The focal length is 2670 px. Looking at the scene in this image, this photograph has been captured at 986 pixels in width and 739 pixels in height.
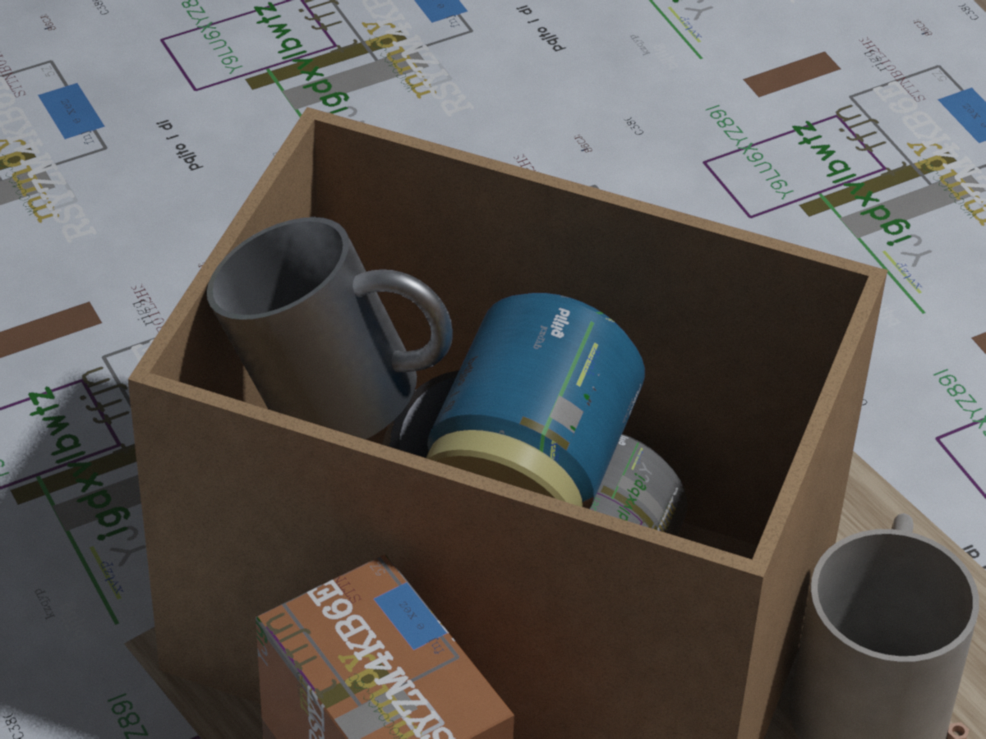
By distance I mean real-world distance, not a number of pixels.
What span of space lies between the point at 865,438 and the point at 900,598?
0.525ft

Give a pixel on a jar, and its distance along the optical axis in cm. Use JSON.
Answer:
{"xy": [541, 397], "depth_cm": 122.3}

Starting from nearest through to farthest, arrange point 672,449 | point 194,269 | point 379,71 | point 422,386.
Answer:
point 422,386 < point 672,449 < point 194,269 < point 379,71

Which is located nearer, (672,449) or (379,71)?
(672,449)

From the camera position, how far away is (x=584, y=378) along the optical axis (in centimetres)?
123.6

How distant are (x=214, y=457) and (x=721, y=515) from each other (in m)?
0.32

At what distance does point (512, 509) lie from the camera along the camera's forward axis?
3.825 feet

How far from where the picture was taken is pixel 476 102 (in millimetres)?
1669

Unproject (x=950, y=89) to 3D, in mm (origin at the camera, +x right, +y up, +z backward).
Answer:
(290, 177, -1689)

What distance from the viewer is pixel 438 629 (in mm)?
1182

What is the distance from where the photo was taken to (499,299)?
1367mm

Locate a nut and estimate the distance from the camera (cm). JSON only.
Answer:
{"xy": [957, 728], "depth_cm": 135.0}

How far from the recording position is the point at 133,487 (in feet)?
4.75

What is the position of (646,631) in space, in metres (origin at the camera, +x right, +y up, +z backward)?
(0.068, -0.117, -1.191)

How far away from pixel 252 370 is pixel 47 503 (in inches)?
9.68

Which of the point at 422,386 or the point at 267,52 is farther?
the point at 267,52

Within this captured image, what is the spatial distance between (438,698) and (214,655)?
213mm

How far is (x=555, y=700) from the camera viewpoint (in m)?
1.25

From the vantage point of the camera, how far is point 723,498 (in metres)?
1.41
